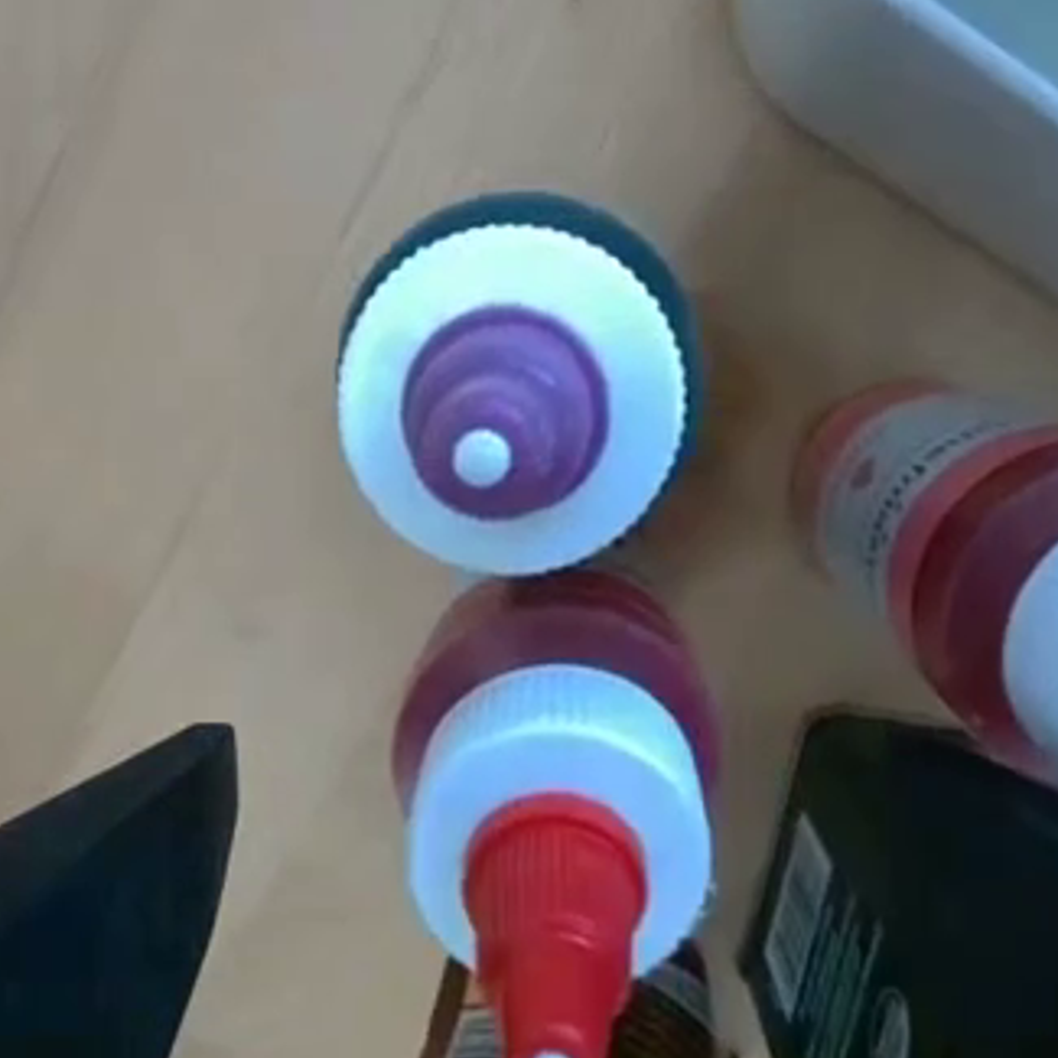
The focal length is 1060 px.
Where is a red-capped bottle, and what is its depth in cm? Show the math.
Location: (548, 821)
Edge pixels: (411, 838), (708, 838)
Apparent span = 708 − 411 = 297 px
Real span ≈ 2.6 cm
Distance = focal length × real span / apparent span = 1060 × 2.6 / 297 = 9.3 cm
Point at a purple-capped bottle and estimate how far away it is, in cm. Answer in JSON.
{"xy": [509, 392], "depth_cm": 7.7}
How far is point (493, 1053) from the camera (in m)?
0.162
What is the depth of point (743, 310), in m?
0.171
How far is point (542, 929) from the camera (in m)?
0.080
